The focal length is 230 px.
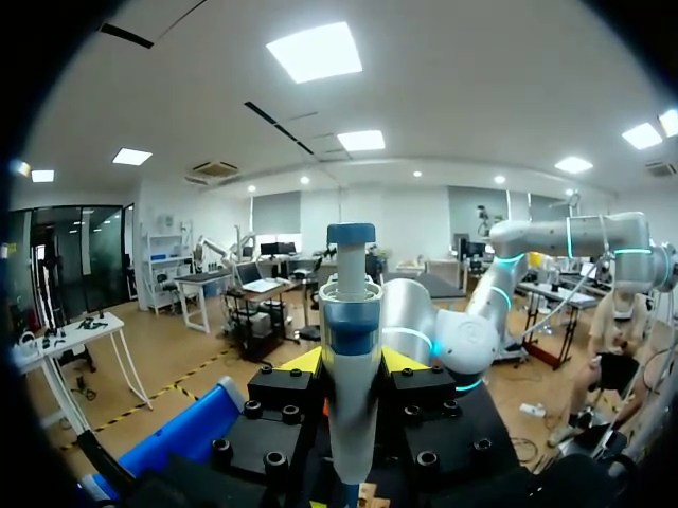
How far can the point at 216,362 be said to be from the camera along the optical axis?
1899 mm

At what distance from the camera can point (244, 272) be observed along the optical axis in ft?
7.050

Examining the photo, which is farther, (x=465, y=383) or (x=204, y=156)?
(x=204, y=156)

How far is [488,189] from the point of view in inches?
182.52

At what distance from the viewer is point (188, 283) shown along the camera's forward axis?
247.4 cm

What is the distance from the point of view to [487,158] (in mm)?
2973

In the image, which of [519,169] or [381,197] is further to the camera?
[381,197]

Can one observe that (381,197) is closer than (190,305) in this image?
No

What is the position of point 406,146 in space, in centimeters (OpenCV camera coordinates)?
(86.1, -180.0, 301.6)

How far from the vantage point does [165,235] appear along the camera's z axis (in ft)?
10.704

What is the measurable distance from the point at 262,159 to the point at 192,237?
8.028 ft

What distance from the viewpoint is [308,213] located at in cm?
560.9

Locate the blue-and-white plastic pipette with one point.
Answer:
(350, 307)

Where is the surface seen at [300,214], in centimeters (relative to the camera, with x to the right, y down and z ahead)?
(-128.0, -131.2, 566.2)

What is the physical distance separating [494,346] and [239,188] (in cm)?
558.3

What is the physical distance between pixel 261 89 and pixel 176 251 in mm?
3861

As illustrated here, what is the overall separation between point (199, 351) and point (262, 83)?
2.854m

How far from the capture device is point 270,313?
2.668m
